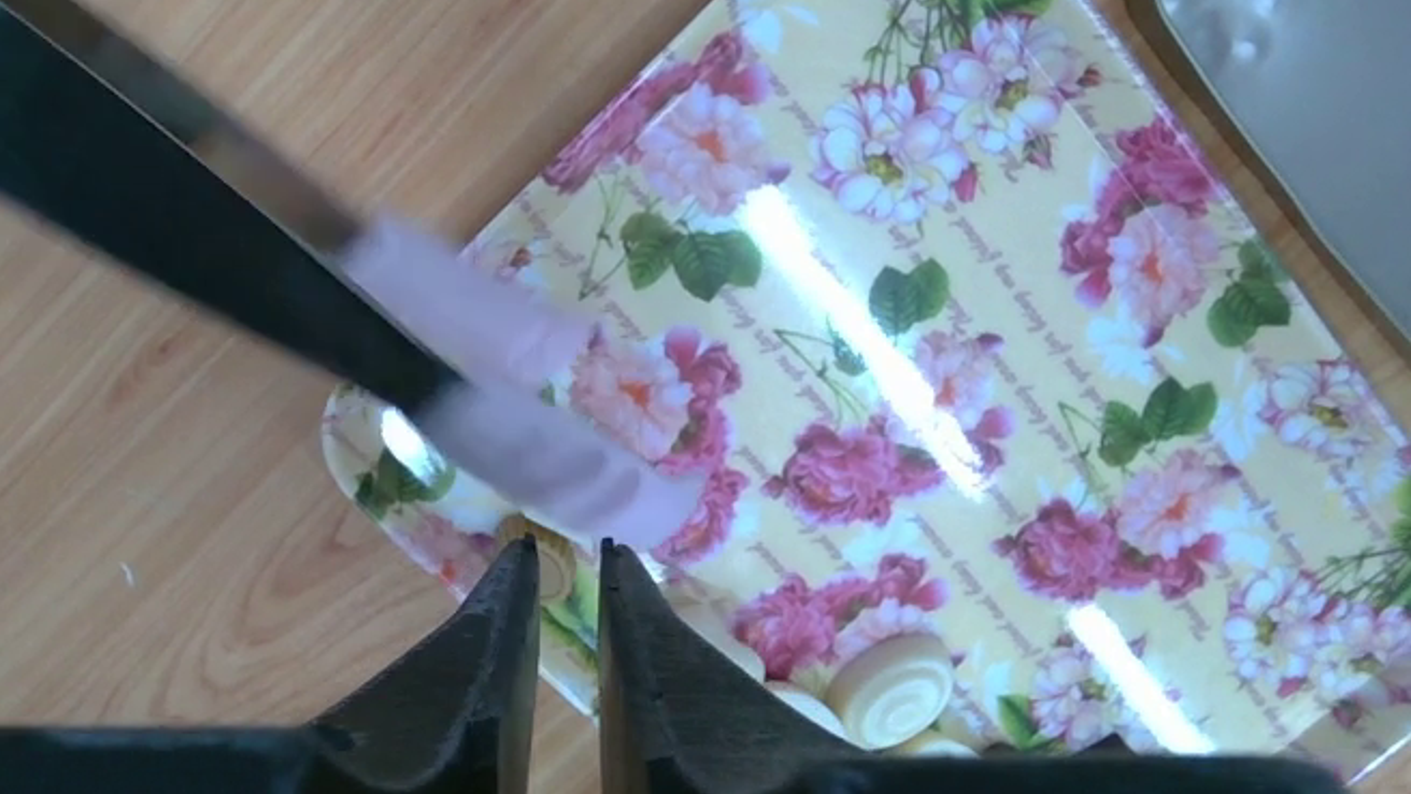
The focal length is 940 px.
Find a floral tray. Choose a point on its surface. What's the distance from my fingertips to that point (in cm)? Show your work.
Where the fingertips would meet: at (567, 558), depth: about 14.9 cm
Floral tray: at (973, 345), depth: about 25.0 cm
Forward = object depth - fingertip depth = 25.0 - 14.9 = 10.1 cm
Right of the fingertips: about 10.8 cm
Down from the fingertips: about -4.5 cm
Total distance = sqrt(forward^2 + right^2 + down^2) = sqrt(10.1^2 + 10.8^2 + (-4.5)^2) = 15.5 cm
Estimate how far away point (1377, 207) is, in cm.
25.1
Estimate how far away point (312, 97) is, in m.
0.228
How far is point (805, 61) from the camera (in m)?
0.231
